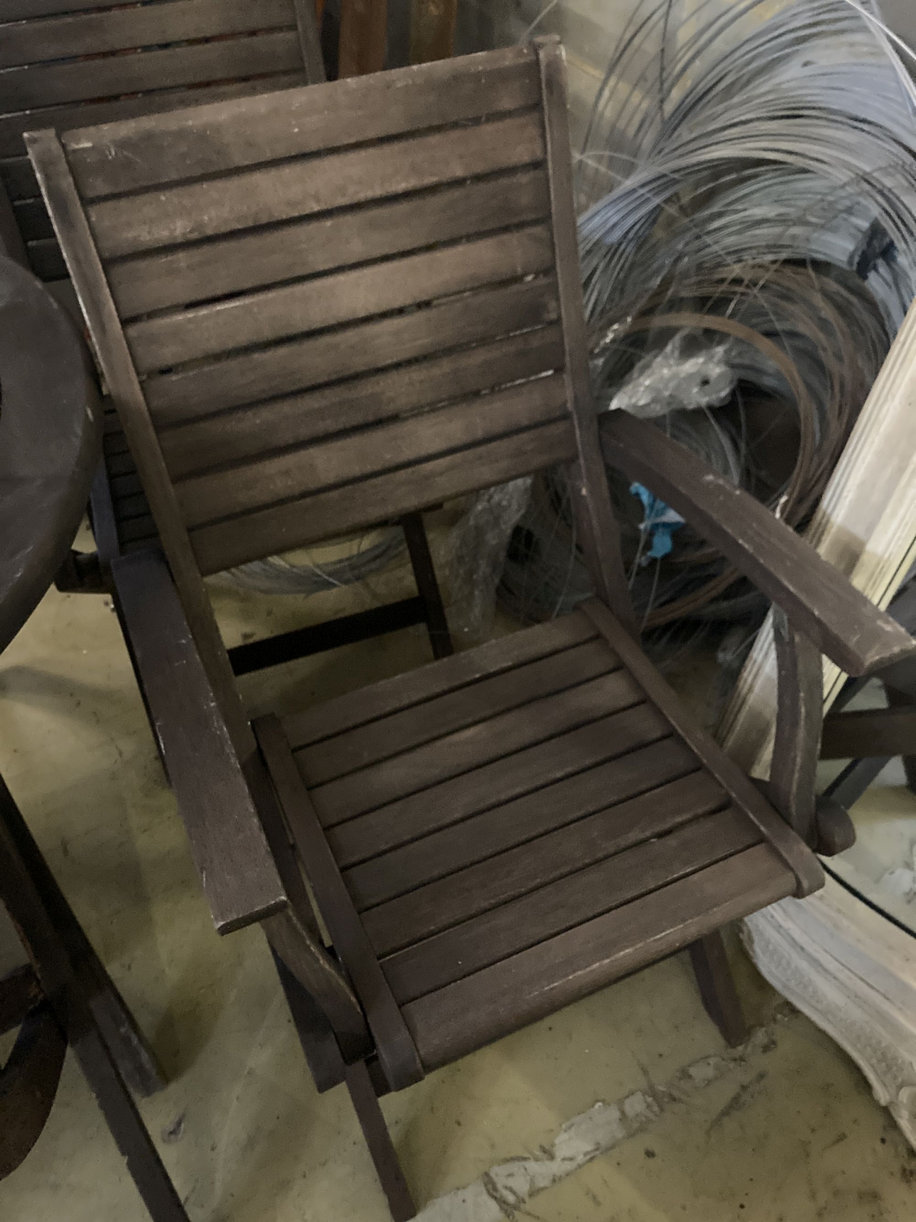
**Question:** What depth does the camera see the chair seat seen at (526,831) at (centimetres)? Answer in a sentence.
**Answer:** The distance between the lens and the chair seat seen at (526,831) is 115.0 cm.

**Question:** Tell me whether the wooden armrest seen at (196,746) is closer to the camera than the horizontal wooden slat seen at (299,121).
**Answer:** yes

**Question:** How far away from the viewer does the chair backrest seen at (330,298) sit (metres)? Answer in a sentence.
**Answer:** The camera is separated from the chair backrest seen at (330,298) by 1.147 m.

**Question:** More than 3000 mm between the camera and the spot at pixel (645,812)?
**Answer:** no

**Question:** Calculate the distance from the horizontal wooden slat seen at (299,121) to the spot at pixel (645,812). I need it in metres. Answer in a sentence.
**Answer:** Taking depth into account, the horizontal wooden slat seen at (299,121) and the spot at pixel (645,812) are 0.706 m apart.

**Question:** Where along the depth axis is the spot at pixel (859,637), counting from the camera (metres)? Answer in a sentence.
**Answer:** The distance between the lens and the spot at pixel (859,637) is 1.002 m.

